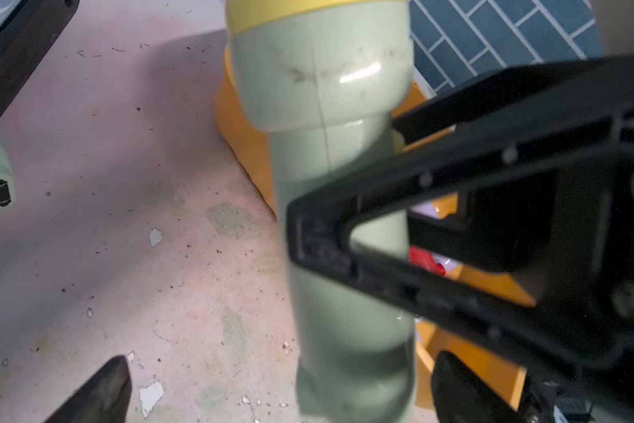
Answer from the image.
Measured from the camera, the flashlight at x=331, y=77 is 8.3 centimeters away.
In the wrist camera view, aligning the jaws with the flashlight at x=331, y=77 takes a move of 1.2 centimeters to the right and 6.8 centimeters up.
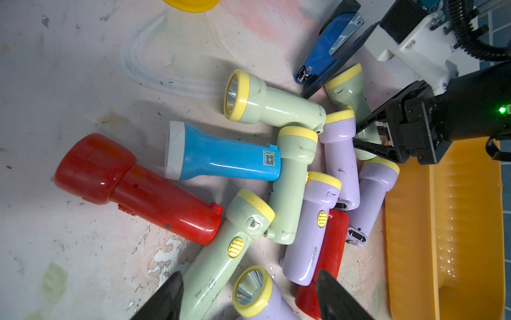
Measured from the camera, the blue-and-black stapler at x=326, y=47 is 23.0 centimeters away.
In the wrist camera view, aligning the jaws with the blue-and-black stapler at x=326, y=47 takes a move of 9.9 centimeters to the right and 11.7 centimeters up.
